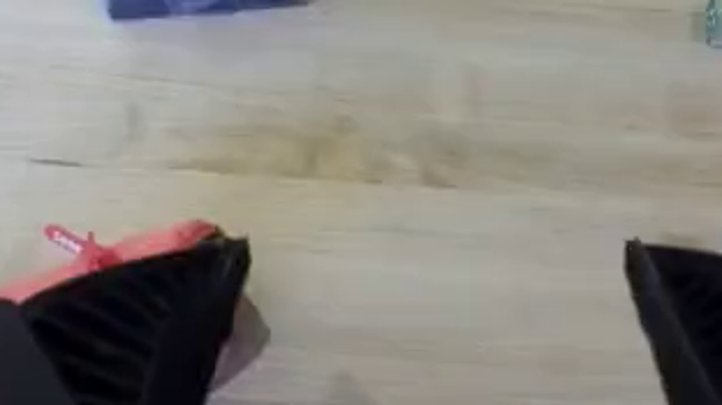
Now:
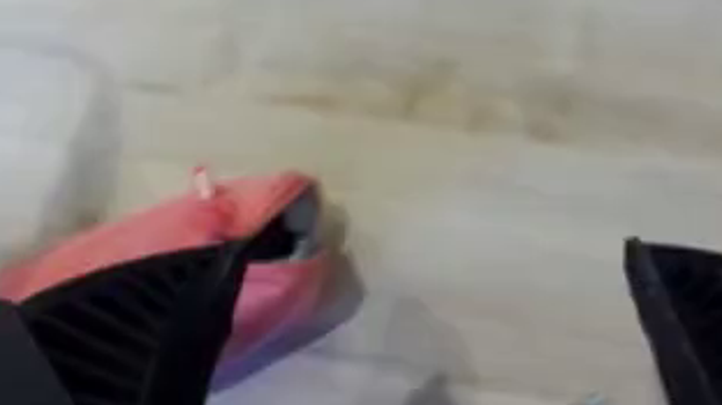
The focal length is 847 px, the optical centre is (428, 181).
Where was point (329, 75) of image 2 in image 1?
[231, 138]
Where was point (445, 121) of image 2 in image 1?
[343, 174]
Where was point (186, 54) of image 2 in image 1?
[90, 127]
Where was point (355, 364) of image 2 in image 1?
out of view
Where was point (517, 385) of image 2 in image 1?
out of view
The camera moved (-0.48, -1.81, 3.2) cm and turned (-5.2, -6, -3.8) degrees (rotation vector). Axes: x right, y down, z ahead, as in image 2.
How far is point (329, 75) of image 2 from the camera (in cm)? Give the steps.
Same point in image 1: (231, 138)
Lens distortion: small
Corrected for the turn = (231, 138) rotated by (5.2, 6, 3.8) degrees = (327, 52)
Shift in y = 52 − 75 = -23 px
Pixels from centre = 52 − 181 = -129 px
Depth = (focal length × move down − pixels from centre × move ahead) / shift = (847 × (-1.81) − (-129) × 3.2) / (-23) = (-1533.07 − (-412.8)) / (-23) = -1120.27 / (-23) = 48.7 cm
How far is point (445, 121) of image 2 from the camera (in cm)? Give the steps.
Same point in image 1: (343, 174)
Lens distortion: small
Corrected for the turn = (343, 174) rotated by (5.2, 6, 3.8) degrees = (435, 94)
Shift in y = 94 − 121 = -27 px
Pixels from centre = 94 − 181 = -87 px
Depth = (focal length × move down − pixels from centre × move ahead) / shift = (847 × (-1.81) − (-87) × 3.2) / (-27) = (-1533.07 − (-278.4)) / (-27) = -1254.67 / (-27) = 46.5 cm
